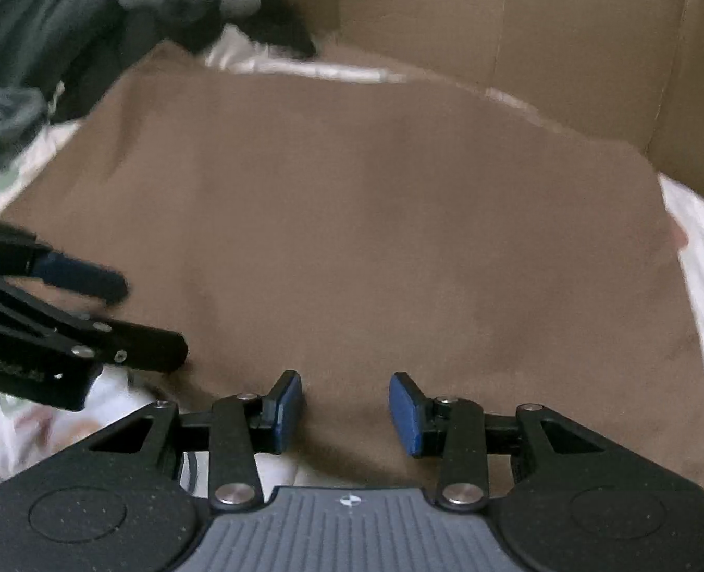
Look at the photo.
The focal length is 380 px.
The image puts point column 200, row 9 at a depth of 0.380 m.
In this image, the depth of point column 483, row 260 is roughly 0.208 m.
The camera sees point column 204, row 159 at a depth of 0.283 m.
From the viewpoint of this photo, point column 368, row 268 is 0.206 m away.
Comparing point column 561, row 120 and point column 279, row 428, the more distant object is point column 561, row 120.
From where the picture was taken, point column 145, row 298 is about 0.194 m away.
